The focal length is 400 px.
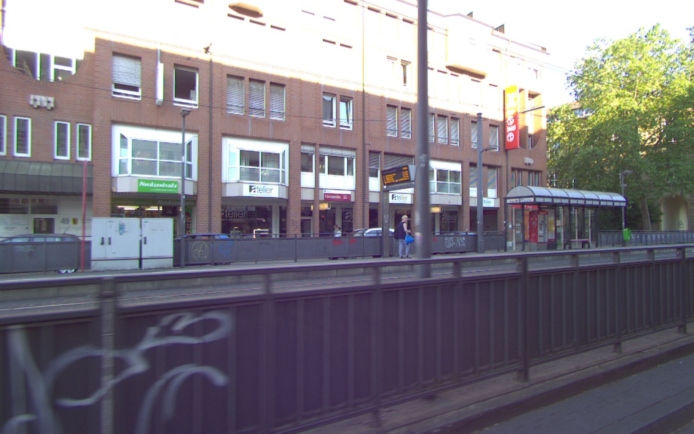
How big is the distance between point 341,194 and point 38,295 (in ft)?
61.1

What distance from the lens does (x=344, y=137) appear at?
2569 cm

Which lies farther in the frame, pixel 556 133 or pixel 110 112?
pixel 556 133

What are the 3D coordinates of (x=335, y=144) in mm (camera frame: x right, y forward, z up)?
(-770, 25566, 4464)

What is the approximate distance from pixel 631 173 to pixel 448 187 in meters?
23.8

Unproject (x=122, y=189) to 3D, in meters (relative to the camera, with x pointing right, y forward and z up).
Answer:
(-10.72, 18.64, 1.27)

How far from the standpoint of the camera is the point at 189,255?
471 inches

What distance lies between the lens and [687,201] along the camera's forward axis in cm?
4623

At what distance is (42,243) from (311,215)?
19.1 meters

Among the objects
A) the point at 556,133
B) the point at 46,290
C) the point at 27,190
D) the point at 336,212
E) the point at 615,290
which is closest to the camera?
the point at 615,290

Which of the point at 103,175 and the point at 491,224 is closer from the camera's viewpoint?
the point at 103,175

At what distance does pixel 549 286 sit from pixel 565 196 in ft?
62.2

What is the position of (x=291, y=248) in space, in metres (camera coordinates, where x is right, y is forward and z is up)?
(-1.94, 13.77, -1.06)

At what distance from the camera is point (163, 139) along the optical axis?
19.5 meters

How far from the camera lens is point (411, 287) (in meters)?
9.28

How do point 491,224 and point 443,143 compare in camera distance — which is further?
point 491,224

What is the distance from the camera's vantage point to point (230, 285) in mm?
9994

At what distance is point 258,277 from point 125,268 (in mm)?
3613

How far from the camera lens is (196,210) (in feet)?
68.2

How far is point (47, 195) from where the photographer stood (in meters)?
19.9

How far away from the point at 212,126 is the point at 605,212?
4436cm

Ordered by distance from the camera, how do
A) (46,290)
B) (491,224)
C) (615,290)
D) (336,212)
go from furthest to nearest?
(491,224), (336,212), (46,290), (615,290)

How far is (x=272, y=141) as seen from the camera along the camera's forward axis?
2329cm
